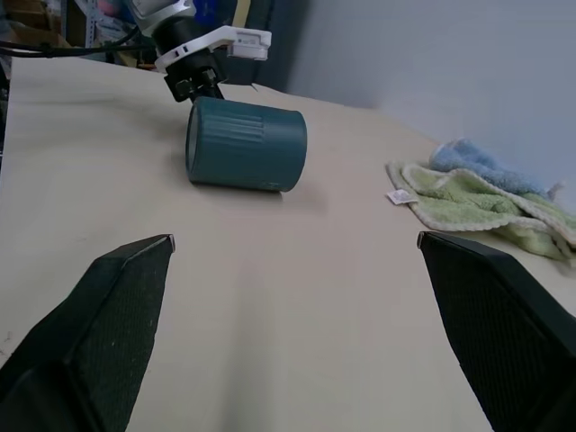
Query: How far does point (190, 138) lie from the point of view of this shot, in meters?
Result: About 0.309 meters.
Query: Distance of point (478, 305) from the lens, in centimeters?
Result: I'd say 7.3 centimeters.
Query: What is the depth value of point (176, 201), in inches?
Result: Roughly 11.3 inches.
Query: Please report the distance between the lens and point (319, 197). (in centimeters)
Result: Maybe 36.8 centimeters.
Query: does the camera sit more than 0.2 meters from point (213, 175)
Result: Yes
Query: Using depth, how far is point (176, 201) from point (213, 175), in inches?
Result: roughly 1.4 inches
